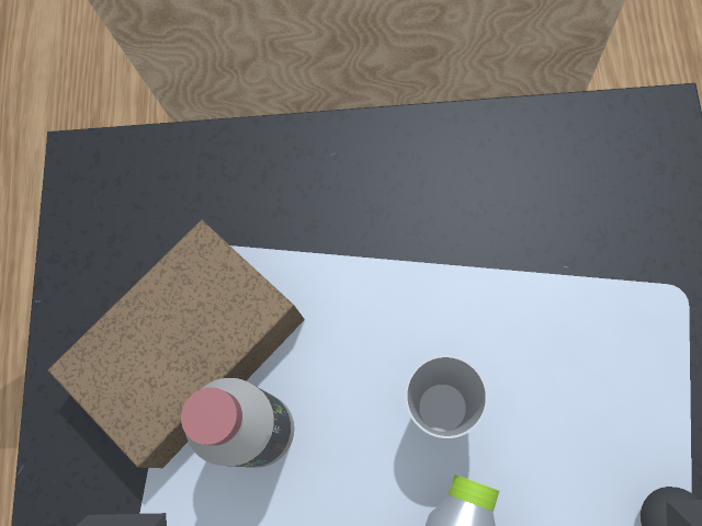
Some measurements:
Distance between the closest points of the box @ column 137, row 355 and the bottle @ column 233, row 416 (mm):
6 millimeters
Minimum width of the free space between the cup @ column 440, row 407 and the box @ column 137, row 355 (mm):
94 millimeters
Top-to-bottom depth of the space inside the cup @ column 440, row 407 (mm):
74 millimeters
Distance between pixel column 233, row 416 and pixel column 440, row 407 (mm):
165 millimeters
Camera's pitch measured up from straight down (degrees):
18°
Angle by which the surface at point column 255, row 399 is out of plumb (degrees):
26°
